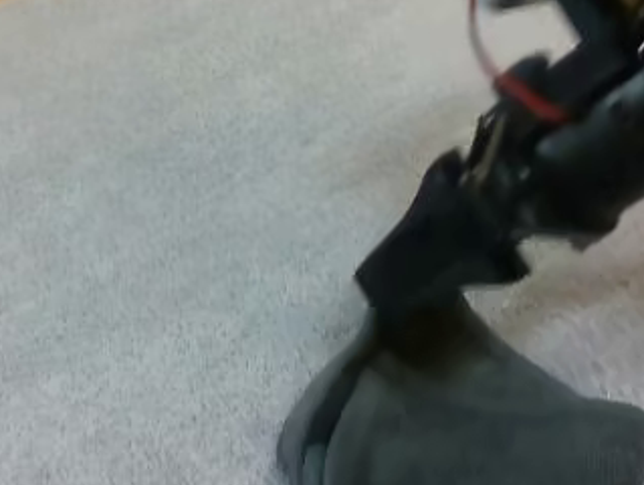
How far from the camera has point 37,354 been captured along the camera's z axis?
0.524 metres

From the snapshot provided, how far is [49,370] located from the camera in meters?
0.519

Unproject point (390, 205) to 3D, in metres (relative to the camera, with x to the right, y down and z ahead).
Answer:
(0.034, -0.018, 0.606)

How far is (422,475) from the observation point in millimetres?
488

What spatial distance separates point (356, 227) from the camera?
0.592m

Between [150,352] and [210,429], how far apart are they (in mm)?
48

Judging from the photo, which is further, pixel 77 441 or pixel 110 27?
pixel 110 27

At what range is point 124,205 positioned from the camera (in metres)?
0.589

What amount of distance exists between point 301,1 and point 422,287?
0.924 ft

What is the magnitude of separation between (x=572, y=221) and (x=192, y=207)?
0.218m

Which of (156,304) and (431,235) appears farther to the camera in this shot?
(156,304)

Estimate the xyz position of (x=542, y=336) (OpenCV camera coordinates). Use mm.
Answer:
(99, 42, 555)

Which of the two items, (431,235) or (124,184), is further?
(124,184)

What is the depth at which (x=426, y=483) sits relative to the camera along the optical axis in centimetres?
48.5

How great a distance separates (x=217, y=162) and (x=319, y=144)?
5.5cm

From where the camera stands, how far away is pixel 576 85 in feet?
1.378

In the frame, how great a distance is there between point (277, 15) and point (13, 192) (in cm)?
19.5

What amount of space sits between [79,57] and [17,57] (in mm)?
32

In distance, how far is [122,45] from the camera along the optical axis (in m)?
0.668

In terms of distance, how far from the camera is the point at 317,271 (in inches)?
22.49

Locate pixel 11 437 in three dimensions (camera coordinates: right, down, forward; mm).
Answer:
(-126, 79, 495)

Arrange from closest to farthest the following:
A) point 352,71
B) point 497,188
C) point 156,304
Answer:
point 497,188, point 156,304, point 352,71

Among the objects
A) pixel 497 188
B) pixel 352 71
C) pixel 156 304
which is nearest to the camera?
pixel 497 188
